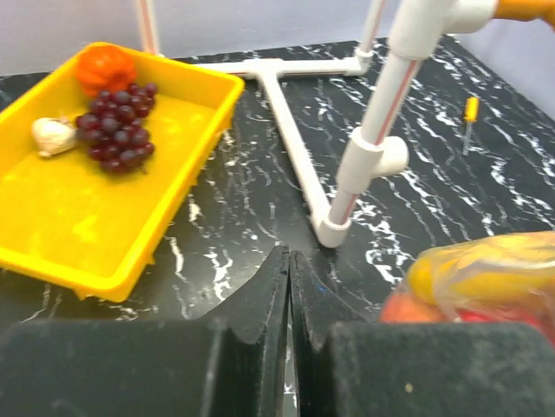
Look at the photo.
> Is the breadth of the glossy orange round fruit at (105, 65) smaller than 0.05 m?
nope
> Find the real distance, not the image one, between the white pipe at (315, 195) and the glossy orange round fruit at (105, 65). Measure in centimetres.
~35.4 cm
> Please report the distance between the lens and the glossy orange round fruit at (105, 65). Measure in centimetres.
~53.0 cm
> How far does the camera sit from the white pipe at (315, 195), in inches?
~19.2 in
